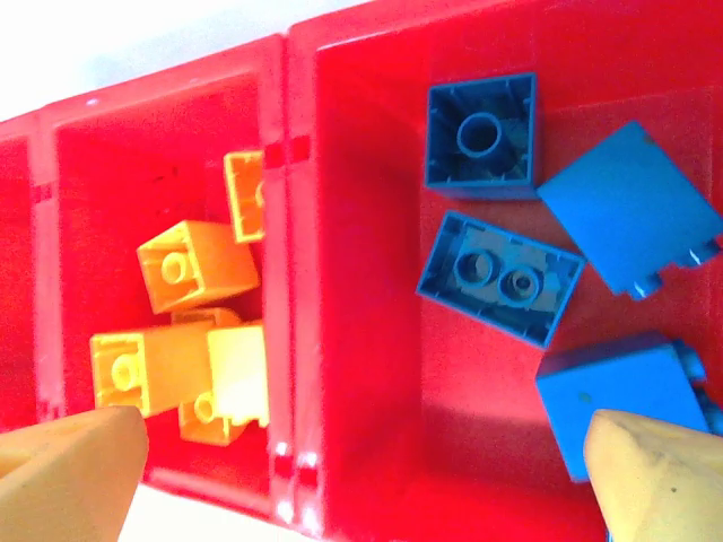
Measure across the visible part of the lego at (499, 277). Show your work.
Physical size ~ 4.6 cm
Edge pixels: (433, 251), (566, 304)
Apparent size = sqrt((566 - 433)**2 + (304 - 251)**2) = 143 px
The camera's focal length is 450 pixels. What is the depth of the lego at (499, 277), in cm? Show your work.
Distance = focal length * physical size / apparent size = 450 * 4.6 / 143 = 14.5 cm
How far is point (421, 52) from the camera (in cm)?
12.5
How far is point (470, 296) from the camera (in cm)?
15.9
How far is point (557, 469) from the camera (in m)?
0.163
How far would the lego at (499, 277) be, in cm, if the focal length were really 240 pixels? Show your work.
Distance = focal length * physical size / apparent size = 240 * 4.6 / 143 = 7.7 cm
